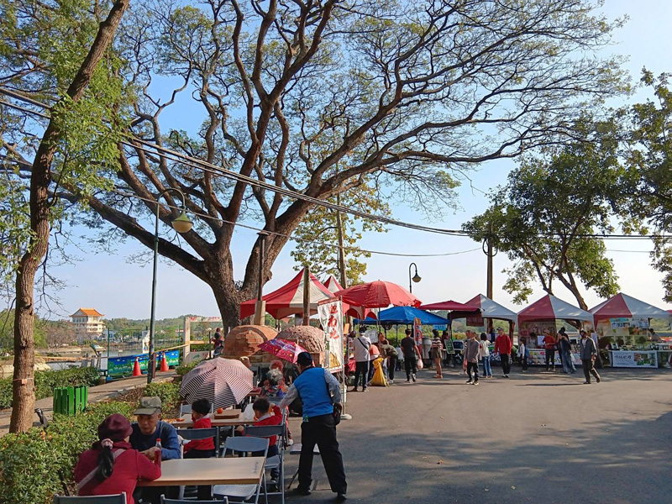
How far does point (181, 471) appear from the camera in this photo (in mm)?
5031

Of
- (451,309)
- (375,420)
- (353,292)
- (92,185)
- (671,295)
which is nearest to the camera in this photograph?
(92,185)

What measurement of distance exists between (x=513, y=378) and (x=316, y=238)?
670 inches

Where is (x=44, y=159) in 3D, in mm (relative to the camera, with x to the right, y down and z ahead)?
(-4268, -1357, 8250)

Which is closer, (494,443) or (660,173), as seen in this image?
(494,443)

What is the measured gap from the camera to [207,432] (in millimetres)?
6359

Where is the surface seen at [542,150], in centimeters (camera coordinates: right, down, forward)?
(806, -396, 2206)

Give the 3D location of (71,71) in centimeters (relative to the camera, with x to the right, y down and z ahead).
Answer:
(-405, -276, 866)

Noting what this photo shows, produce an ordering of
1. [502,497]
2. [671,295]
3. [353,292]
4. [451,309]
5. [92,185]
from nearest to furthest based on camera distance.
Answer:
[502,497]
[92,185]
[353,292]
[451,309]
[671,295]

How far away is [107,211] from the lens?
64.6 ft

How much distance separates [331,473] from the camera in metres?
6.39

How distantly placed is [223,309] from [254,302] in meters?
1.72

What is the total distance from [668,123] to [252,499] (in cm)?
2363

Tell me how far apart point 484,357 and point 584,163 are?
38.7 feet

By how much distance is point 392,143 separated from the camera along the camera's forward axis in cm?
2169

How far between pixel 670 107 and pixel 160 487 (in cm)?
2478

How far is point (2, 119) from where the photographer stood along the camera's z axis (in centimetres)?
1055

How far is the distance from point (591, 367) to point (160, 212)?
1465 cm

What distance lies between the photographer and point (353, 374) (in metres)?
17.4

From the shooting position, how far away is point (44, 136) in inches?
319

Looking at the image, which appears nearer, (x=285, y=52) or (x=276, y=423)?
(x=276, y=423)

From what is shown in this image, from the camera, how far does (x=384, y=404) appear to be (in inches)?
520

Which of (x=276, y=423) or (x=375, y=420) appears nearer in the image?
(x=276, y=423)
